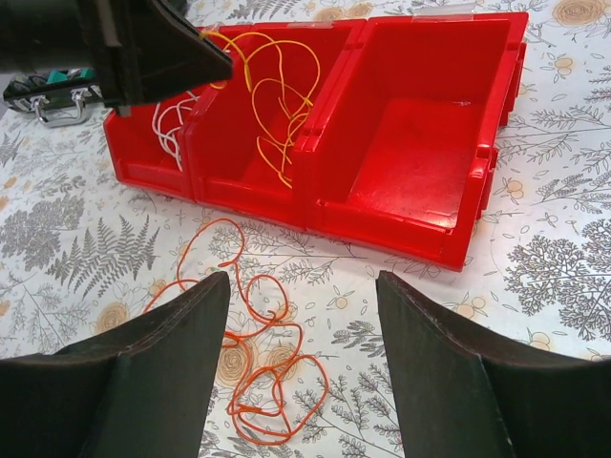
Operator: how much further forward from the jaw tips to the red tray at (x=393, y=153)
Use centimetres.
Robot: 18.9 centimetres
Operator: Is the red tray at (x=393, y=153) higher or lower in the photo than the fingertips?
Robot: higher
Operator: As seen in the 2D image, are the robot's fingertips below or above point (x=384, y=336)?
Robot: above
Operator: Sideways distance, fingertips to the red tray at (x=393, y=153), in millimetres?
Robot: 79 millimetres right
